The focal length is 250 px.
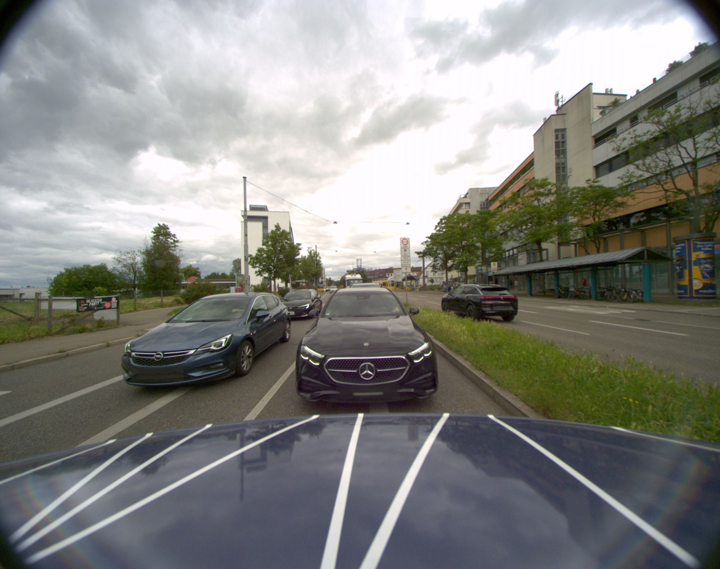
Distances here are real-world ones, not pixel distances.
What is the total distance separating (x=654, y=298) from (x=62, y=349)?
33606 millimetres

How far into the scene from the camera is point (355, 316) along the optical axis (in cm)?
561

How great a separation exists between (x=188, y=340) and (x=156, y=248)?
55325 millimetres

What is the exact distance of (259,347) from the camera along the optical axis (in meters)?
5.15

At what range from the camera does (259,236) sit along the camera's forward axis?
243ft

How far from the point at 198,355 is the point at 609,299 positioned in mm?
24929

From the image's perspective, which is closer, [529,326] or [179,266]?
[529,326]

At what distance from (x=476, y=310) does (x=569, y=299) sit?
16.4 m

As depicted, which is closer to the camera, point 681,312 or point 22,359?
point 22,359

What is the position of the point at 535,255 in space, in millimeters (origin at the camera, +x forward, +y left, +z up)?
(38052, -26261, 4785)

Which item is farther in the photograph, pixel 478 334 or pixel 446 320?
pixel 446 320

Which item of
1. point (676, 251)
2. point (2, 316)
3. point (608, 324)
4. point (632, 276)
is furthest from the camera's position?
point (632, 276)

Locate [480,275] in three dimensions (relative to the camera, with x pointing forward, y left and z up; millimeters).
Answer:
(59076, -27826, 2758)

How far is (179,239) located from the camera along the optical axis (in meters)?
55.7

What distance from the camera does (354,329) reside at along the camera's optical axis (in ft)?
12.9

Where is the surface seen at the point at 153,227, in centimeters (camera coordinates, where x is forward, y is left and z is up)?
(5010, 4119, 1180)

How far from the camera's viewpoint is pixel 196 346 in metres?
3.92

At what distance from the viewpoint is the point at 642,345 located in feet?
22.9

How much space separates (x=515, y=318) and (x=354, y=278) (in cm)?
2536

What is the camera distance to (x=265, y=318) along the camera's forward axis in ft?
19.3

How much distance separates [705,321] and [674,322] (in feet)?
3.99

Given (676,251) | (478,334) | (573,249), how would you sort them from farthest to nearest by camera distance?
1. (573,249)
2. (676,251)
3. (478,334)

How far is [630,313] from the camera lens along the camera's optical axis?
13968 millimetres
